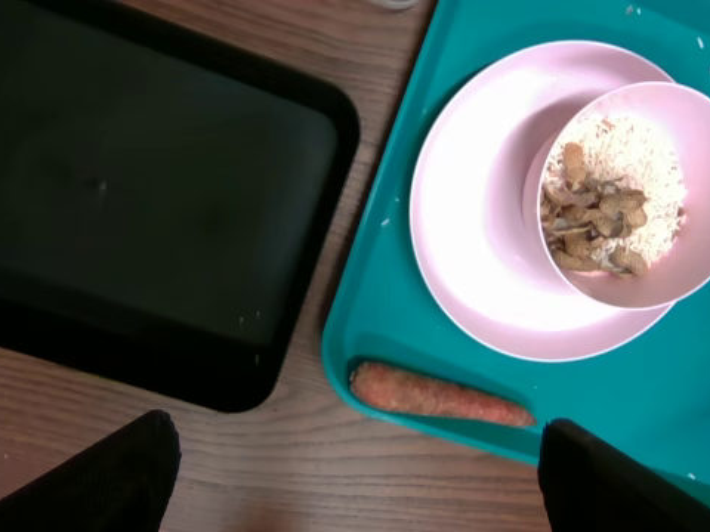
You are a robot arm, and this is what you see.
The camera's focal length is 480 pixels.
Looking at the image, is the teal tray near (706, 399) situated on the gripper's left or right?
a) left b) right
b)

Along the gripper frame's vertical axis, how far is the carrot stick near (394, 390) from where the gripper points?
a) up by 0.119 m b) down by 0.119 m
b)

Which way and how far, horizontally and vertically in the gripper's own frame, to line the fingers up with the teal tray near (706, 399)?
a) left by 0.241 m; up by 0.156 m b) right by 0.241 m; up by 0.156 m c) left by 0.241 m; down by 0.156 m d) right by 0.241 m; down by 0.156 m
d)

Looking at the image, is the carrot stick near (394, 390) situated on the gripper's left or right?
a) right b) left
a)

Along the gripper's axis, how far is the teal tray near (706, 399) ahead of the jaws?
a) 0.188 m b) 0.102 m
a)

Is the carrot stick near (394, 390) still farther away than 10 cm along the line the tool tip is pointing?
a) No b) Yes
b)

